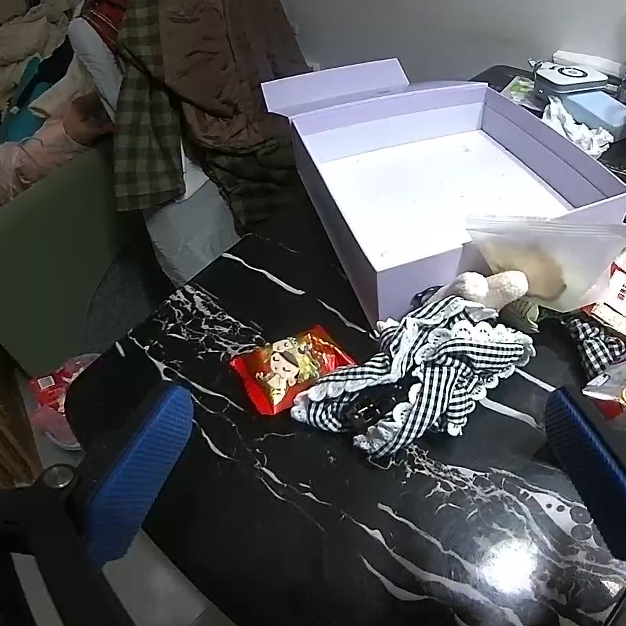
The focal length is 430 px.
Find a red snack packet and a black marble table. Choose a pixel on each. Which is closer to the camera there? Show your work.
Red snack packet: at (290, 364), depth ≈ 22.5 cm
Black marble table: at (339, 542), depth ≈ 18.3 cm
Compare the depths: 18.3 < 22.5
Closer to the camera: black marble table
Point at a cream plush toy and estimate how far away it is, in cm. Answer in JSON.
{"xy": [495, 288], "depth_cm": 22.9}
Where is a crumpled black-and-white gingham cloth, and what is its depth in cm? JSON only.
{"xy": [422, 371], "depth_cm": 20.0}
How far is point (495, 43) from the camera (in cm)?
65.4
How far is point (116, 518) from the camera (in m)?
0.063
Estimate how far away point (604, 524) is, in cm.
6.6
